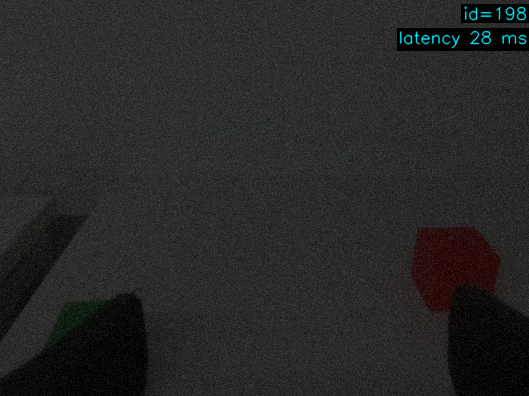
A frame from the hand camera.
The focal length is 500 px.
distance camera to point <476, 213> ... 57.5 centimeters
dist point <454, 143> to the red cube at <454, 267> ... 29.1 centimeters
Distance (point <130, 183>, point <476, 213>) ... 43.2 centimeters
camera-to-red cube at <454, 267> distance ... 39.7 centimeters
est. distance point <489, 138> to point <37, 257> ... 56.7 centimeters
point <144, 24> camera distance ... 58.4 centimeters
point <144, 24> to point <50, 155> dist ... 21.7 centimeters
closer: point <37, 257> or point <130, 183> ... point <37, 257>
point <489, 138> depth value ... 63.6 centimeters
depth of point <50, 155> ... 66.2 centimeters
